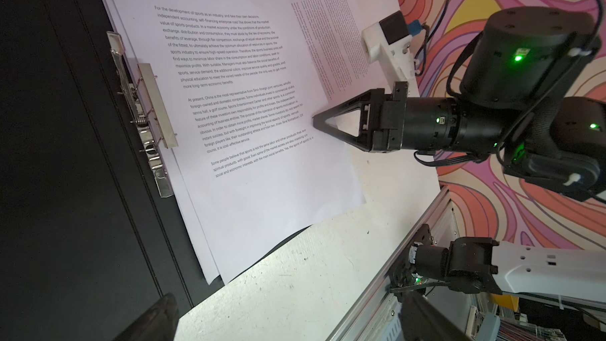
| the metal clip at (145, 122) above/below tool axis (wrist cam) | up: 1.6 inches |
| the metal clip at (145, 122) offset left or right | left: 5.0 inches |
| distance from fingertips to the top sheet at (270, 197) | 7.6 inches |
